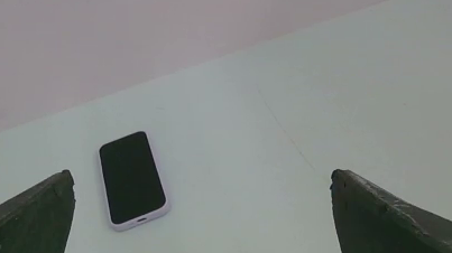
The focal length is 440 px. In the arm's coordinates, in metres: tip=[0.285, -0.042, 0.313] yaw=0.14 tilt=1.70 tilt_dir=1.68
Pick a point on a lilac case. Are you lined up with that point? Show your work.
Lilac case: pixel (140, 222)
Spot straight below the gripper: below the picture
Error right in the picture ≈ -0.146 m
Error up in the picture ≈ 0.210 m
Picture right, in the arm's axes = (cos(yaw), sin(yaw)) = (cos(0.14), sin(0.14)) = (0.990, 0.140)
Picture up, in the arm's axes = (-sin(yaw), cos(yaw)) = (-0.140, 0.990)
Move = error right * picture right + error up * picture up = -0.146 * (0.990, 0.140) + 0.210 * (-0.140, 0.990) = (-0.174, 0.187) m
New position = tip + move = (0.285, -0.042) + (-0.174, 0.187) = (0.111, 0.145) m
Distance to move = sqrt((-0.174)^2 + 0.187^2) = 0.255 m
Lined up (within 0.02 m)? 0.255 >= 0.02, so no
